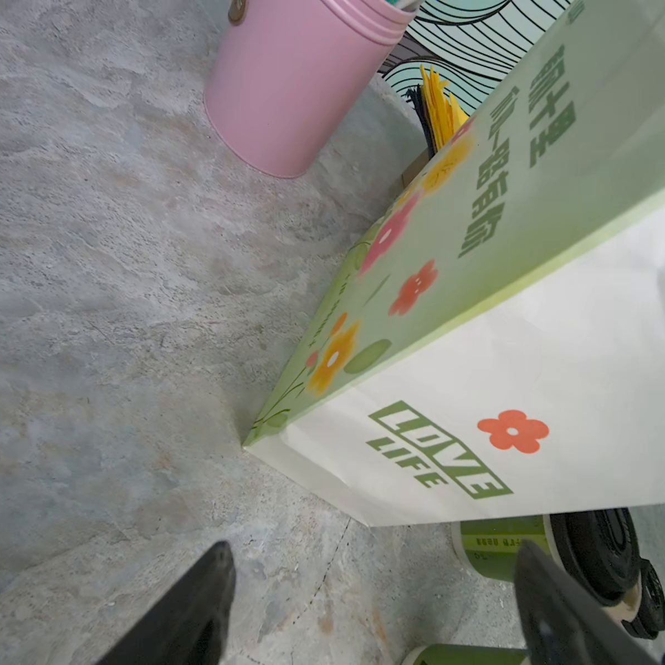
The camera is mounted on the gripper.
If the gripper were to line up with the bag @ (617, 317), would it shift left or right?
I'm going with right.

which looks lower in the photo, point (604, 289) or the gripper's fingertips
The gripper's fingertips are lower in the photo.

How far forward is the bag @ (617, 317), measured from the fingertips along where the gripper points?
Close to 2.9 cm.

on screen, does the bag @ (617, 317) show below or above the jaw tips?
The bag @ (617, 317) appears above the jaw tips in the shot.

